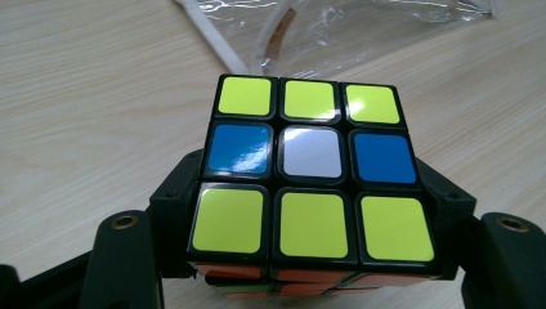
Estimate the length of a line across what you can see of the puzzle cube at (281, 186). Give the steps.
True size ≈ 5.2 cm
Edges: (198, 186), (421, 186)
Size in the image = 421 − 198 = 223 px
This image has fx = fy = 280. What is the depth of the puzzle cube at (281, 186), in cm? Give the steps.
Depth = focal length × true size ÷ size in the image = 280 × 5.2 ÷ 223 = 6.5 cm
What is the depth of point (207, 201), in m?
0.061
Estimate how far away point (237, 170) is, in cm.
6.6
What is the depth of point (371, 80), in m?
0.195
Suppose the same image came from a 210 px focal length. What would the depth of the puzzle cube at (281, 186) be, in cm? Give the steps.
Depth = focal length × true size ÷ size in the image = 210 × 5.2 ÷ 223 = 4.9 cm
